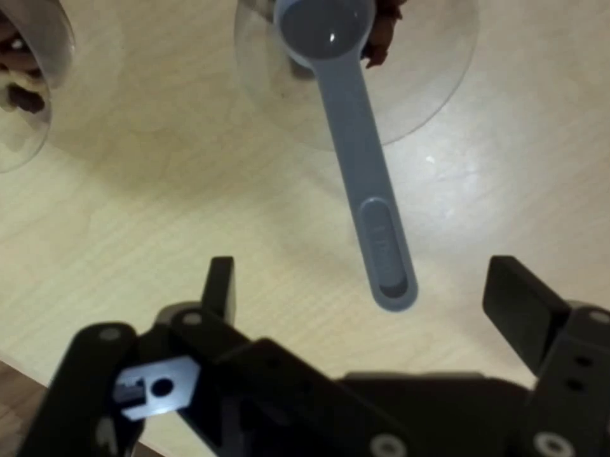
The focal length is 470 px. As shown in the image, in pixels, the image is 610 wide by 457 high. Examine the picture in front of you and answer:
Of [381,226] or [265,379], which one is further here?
[381,226]

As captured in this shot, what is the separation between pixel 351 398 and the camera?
7.9 cm

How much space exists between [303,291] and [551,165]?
177 millimetres

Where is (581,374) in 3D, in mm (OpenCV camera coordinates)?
(52, 28, 92)

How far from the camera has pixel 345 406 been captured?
7.7cm

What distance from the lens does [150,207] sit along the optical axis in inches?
11.77

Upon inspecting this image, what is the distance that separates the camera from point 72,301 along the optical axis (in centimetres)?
35.0

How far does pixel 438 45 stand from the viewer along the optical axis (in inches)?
9.51

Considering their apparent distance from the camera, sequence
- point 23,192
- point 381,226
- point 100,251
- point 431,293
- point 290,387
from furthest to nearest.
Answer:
point 431,293 → point 100,251 → point 23,192 → point 381,226 → point 290,387

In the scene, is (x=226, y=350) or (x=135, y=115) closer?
(x=226, y=350)

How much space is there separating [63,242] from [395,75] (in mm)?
243

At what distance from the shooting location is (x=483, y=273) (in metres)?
0.33

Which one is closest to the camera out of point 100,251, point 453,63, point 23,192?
point 453,63

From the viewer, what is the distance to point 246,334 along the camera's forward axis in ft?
1.21

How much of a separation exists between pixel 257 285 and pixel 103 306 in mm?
123

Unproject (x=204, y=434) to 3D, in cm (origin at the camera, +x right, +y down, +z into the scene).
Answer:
(-2.3, 4.8, 10.7)

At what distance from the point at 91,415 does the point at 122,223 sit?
244 millimetres

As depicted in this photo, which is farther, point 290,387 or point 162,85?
point 162,85

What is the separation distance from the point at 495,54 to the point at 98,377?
23.8 centimetres

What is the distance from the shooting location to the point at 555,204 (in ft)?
0.97

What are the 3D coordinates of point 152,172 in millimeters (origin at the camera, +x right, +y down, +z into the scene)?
(-95, -35, 284)

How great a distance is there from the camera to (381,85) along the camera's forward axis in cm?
25.3
